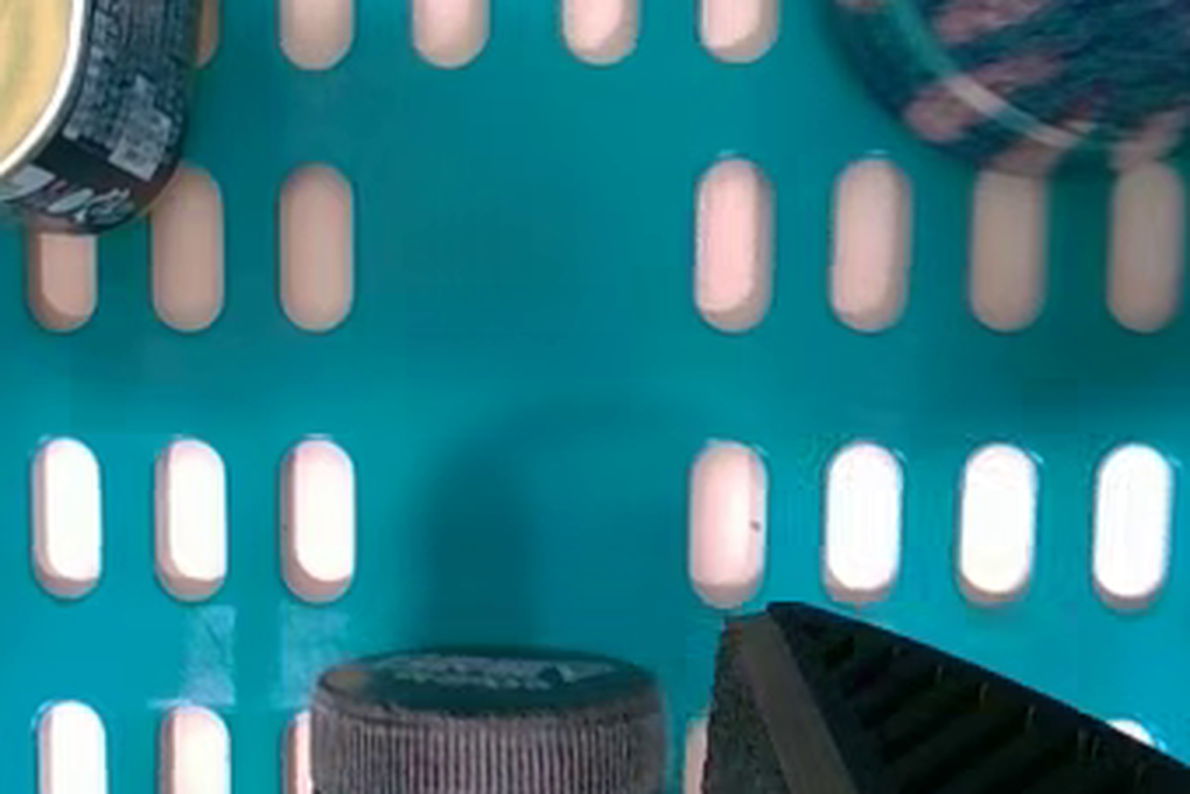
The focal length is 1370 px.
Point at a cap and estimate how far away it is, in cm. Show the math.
Position in the image: (470, 771)
Edges: (313, 769), (663, 769)
Size in the image = 663 − 313 = 350 px
Physical size ≈ 3.7 cm
Depth = focal length × physical size / size in the image = 1370 × 3.7 / 350 = 14.5 cm
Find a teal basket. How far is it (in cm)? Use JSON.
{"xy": [691, 344], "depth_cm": 18.3}
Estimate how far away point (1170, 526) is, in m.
0.181
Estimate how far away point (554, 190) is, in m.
0.182
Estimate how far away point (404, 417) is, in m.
0.187
